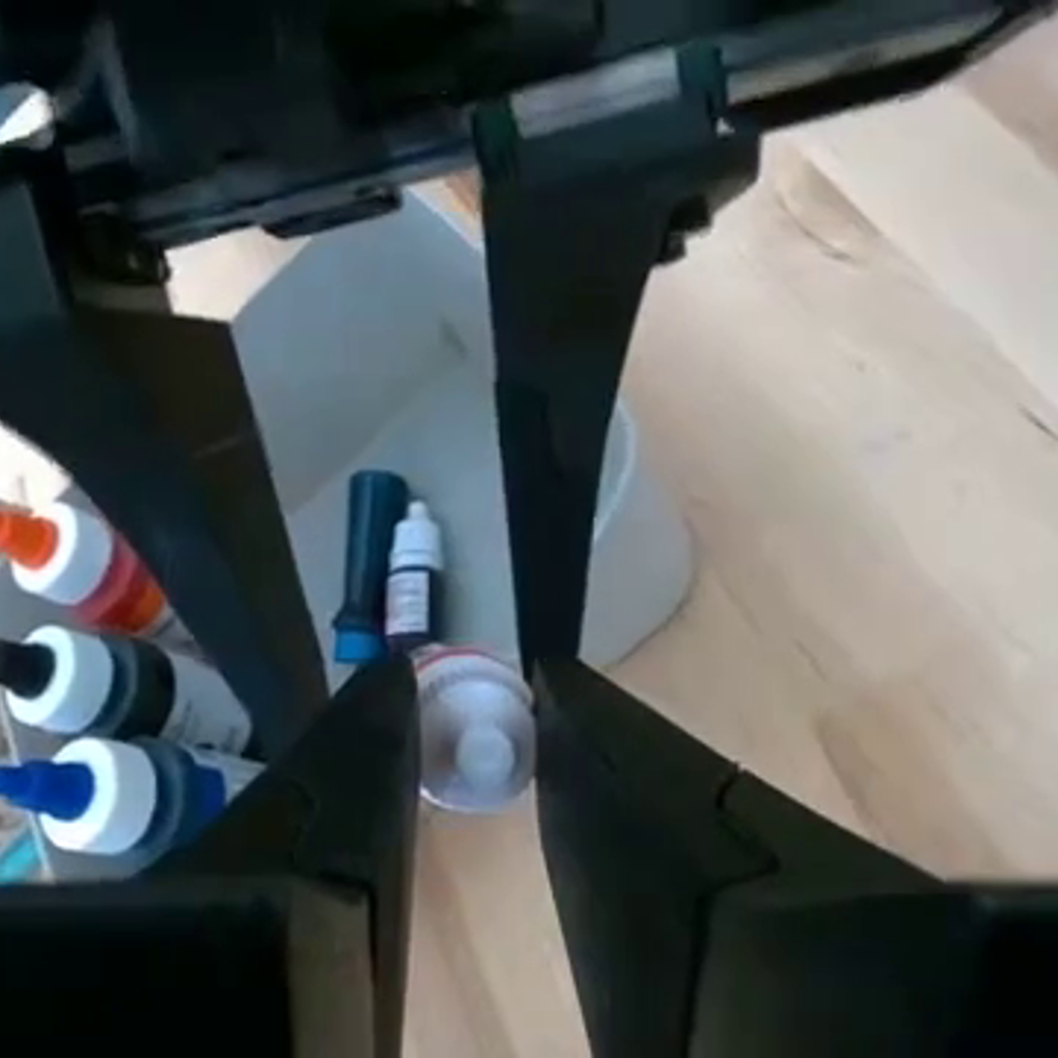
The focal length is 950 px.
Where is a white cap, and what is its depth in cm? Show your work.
Position in the image: (60, 709)
Edges: (47, 727), (71, 630)
Apparent size = √((71 − 47)² + (727 − 630)²) = 100 px
Actual size ≈ 2.6 cm
Distance = focal length × actual size ÷ apparent size = 950 × 2.6 ÷ 100 = 24.7 cm
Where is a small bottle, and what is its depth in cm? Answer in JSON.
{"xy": [418, 548], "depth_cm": 31.1}
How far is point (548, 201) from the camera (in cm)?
10.4
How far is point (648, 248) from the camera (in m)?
0.11
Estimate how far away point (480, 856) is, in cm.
28.0
